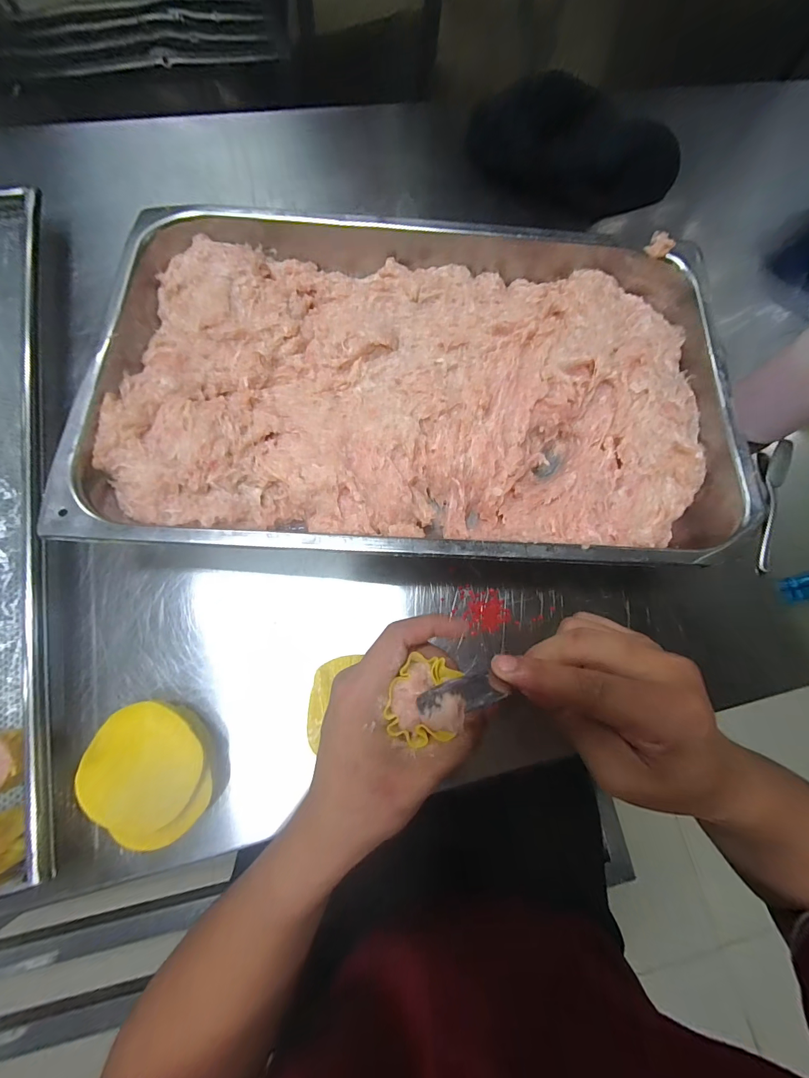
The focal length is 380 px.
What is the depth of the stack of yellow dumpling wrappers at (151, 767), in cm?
27.0
